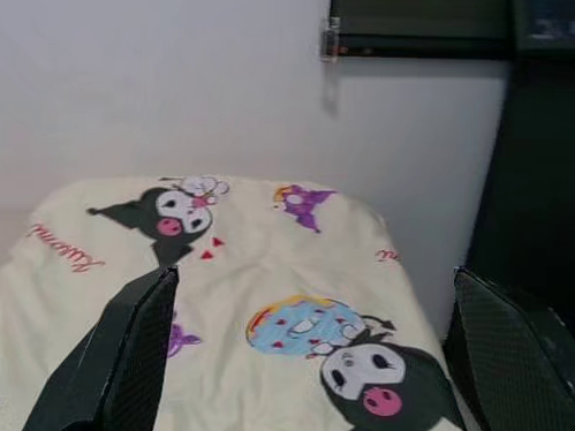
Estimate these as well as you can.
Q1. Depth of pixel 331,114 from the viewer (cm)?
A1. 94.5cm.

Q2. Let me check the distance from pixel 331,114 to pixel 163,57. (in cm)
A2. 33.9cm.

Q3. closer to camera: pixel 269,276 or pixel 221,1?
A3. Pixel 269,276.

Q4. is pixel 473,239 behind pixel 163,57 depth-wise
A4. Yes.

Q5. Pixel 467,255 and pixel 473,239: distance (cm)?
A5. 4.7cm.

Q6. Is pixel 267,345 located more distant from the camera compared to pixel 467,255?
A6. No.

Q7. How far is pixel 269,276 from pixel 221,1 (cm)?
A7. 49.7cm.

